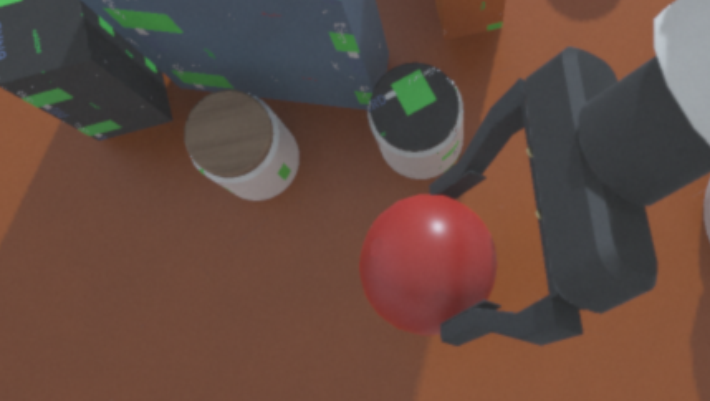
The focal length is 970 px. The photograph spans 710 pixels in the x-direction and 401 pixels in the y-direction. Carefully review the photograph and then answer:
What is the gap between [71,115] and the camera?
2.627ft

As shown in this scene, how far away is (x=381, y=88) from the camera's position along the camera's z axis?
29.10 inches

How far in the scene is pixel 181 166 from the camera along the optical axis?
88.1 centimetres

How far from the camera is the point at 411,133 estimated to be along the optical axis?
2.401 feet

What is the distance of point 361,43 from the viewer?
69.0 centimetres

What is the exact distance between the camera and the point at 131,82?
781 mm

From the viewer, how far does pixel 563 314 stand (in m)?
0.422

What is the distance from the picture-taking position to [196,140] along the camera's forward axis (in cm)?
75.5

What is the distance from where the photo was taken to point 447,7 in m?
0.784
